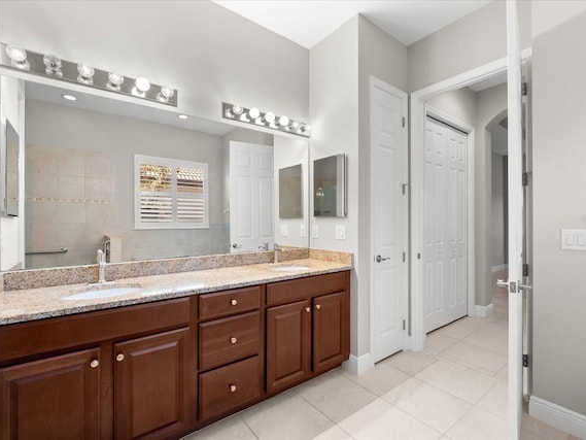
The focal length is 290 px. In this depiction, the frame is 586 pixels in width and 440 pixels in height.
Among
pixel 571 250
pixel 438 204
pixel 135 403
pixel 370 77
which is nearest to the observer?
pixel 135 403

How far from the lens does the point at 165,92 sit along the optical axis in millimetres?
1975

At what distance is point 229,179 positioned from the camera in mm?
2364

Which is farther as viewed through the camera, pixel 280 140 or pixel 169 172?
pixel 280 140

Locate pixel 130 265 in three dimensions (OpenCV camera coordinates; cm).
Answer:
(-106, 29, 189)

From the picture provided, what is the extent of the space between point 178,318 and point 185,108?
147 cm

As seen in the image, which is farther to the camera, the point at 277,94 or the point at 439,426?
the point at 277,94

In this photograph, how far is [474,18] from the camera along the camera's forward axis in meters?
2.35

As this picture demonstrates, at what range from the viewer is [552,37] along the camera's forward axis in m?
1.78

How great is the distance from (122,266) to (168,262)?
0.28m

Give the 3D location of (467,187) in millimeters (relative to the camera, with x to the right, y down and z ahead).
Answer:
(2224, -421, 3743)

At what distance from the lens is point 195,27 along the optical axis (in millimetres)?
2164

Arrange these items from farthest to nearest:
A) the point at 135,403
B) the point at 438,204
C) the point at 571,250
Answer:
the point at 438,204
the point at 571,250
the point at 135,403

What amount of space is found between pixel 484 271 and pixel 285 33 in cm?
357

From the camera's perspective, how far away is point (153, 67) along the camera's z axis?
199 cm

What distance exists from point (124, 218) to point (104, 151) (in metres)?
0.43

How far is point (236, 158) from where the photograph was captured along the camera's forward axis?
95.3 inches

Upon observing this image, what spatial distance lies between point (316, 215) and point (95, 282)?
1.76 meters

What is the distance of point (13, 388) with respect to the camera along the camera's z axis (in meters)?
1.16

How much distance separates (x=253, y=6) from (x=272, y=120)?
33.6 inches

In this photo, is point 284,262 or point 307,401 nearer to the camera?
point 307,401

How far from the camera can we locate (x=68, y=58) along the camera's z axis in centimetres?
170

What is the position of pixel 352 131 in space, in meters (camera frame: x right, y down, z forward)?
(0.50, -0.73, 2.42)
